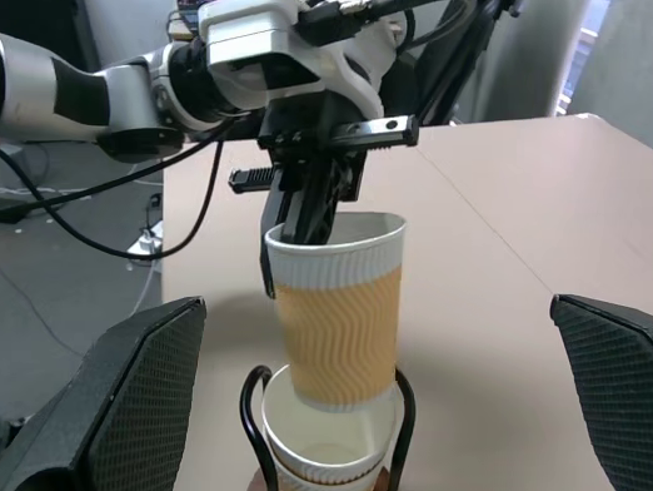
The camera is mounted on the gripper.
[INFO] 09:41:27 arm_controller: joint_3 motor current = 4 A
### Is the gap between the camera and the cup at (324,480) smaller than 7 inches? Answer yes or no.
no

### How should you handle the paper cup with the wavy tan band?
Grip it gently by the wall so that the thin paper doesn't crumple.

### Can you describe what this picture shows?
Another robot arm is holding a paper cup with a wavy tan band above a second paper cup in a black wire holder on a pale table.

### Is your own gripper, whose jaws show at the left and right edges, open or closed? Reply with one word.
Open

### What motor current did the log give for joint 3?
The log gave a motor current of 4 A for joint 3.

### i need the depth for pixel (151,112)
~14.3 inches

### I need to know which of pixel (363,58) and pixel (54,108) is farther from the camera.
pixel (54,108)

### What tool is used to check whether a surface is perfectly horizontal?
A spirit level

